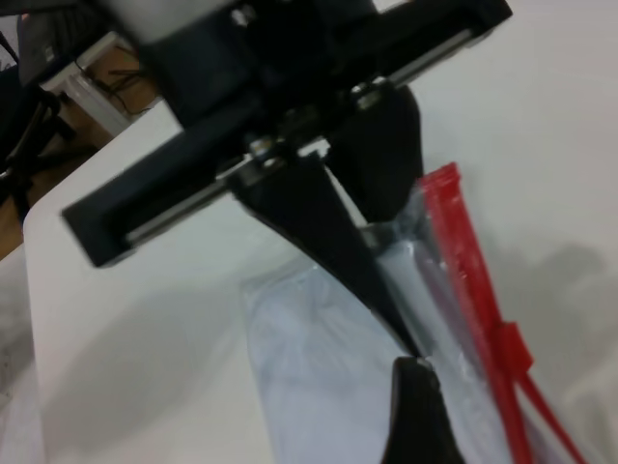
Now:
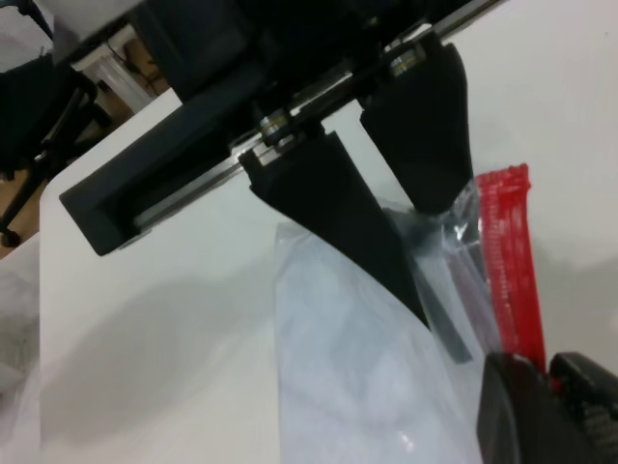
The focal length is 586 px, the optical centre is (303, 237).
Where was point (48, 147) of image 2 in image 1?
[13, 164]
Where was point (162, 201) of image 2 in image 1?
moved
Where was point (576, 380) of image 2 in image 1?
on the gripper
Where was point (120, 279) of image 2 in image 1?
[112, 295]
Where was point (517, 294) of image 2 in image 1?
moved
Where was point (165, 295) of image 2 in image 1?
[159, 308]
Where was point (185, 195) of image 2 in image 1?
moved
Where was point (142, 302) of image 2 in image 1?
[136, 316]
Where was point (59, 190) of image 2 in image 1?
[41, 211]
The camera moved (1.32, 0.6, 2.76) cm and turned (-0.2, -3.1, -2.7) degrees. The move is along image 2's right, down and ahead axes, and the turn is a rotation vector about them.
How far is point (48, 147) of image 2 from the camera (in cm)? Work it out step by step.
Match in image 1: (13, 164)
Lens distortion: small
Corrected for the turn = (13, 164) rotated by (0.2, 3.1, 2.7) degrees = (55, 151)
Parallax in x = 55 - 48 = 7 px, too small to triangulate
Depth ≈ 229.3 cm
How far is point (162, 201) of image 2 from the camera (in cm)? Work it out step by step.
Match in image 1: it moved, so can't triangulate
Depth ≈ 18.3 cm
